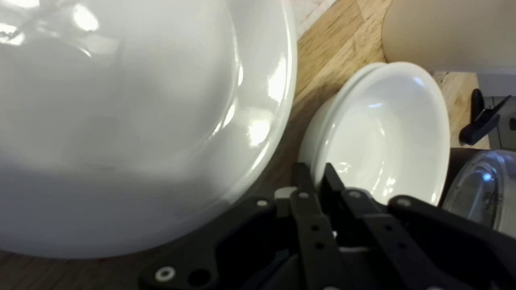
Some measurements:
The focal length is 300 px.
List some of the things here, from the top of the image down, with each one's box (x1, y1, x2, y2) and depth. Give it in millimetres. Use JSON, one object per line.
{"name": "white plate", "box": [0, 0, 297, 258], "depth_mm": 130}
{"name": "white cylindrical container", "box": [382, 0, 516, 74], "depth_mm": 197}
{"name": "white plate", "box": [298, 62, 386, 188], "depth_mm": 163}
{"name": "black plastic clip", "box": [459, 89, 512, 145], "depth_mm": 390}

